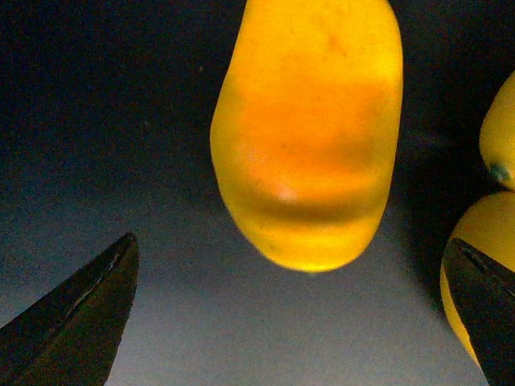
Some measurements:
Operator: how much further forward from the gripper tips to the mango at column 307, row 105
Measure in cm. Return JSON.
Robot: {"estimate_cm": 2.9}
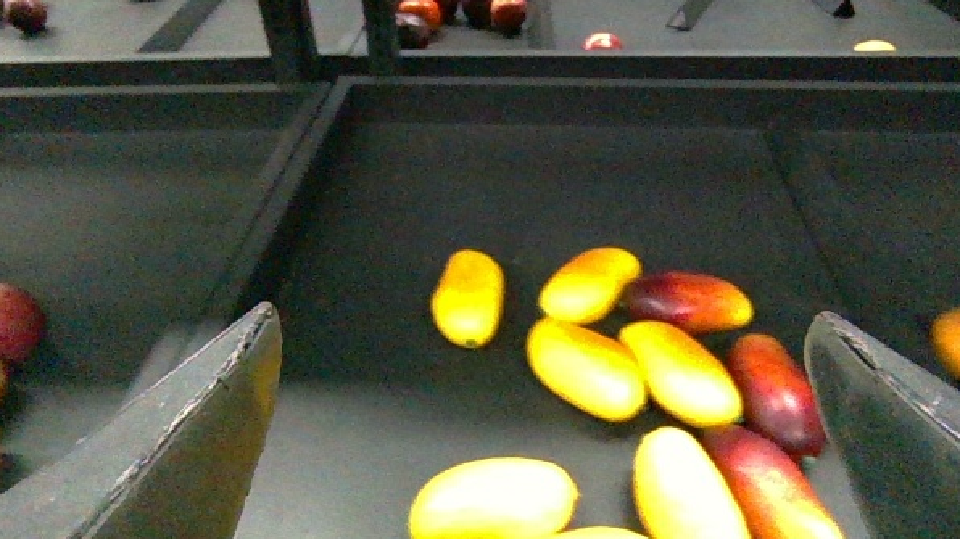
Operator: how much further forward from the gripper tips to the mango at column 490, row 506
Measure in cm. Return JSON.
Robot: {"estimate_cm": 19.5}
